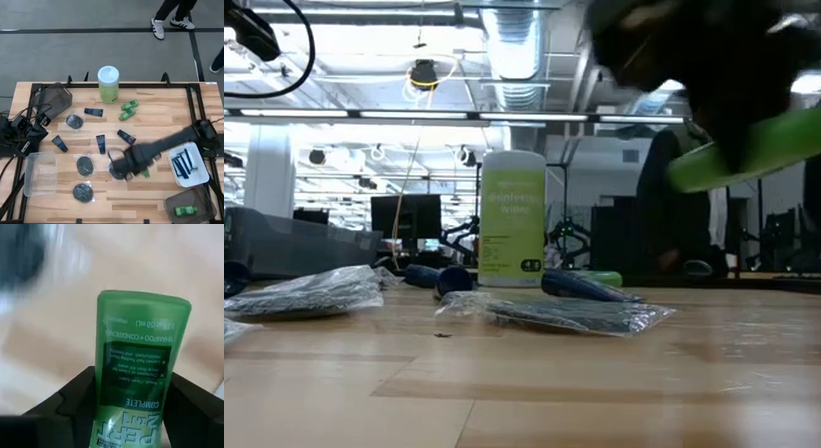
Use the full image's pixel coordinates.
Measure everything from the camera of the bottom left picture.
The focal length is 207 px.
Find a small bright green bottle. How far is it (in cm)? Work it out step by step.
Position in the image: (142, 351)
Endpoints: (95, 371), (171, 374)
Apparent size = √((171 − 95)² + (374 − 371)²) = 76 px
Actual size ≈ 2.9 cm
Depth = focal length × actual size / apparent size = 207 × 2.9 / 76 = 7.9 cm
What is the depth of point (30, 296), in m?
0.173
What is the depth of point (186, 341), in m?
0.212
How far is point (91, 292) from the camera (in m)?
0.178
